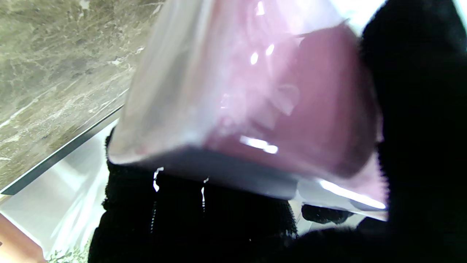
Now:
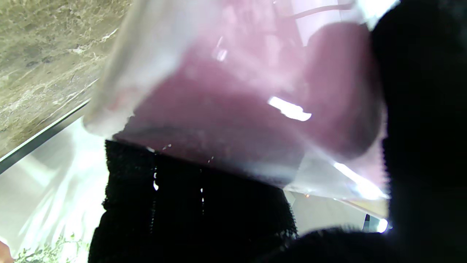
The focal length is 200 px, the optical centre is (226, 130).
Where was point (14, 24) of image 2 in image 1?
[67, 39]
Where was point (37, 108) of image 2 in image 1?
[75, 116]
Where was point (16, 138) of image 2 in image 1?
[54, 144]
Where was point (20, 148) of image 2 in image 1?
[55, 154]
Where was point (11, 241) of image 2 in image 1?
[44, 243]
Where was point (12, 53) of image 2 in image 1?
[62, 66]
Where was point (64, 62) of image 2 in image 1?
[103, 73]
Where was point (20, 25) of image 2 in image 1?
[73, 40]
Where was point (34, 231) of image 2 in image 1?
[65, 234]
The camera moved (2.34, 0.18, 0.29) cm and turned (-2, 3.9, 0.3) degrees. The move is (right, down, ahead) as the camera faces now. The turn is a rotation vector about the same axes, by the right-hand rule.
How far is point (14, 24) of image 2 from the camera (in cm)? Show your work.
Same point in image 1: (67, 39)
Lens distortion: too large to triangulate
Depth ≈ 17.0 cm
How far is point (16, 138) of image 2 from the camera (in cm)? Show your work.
Same point in image 1: (54, 144)
Lens distortion: too large to triangulate
Depth ≈ 34.1 cm
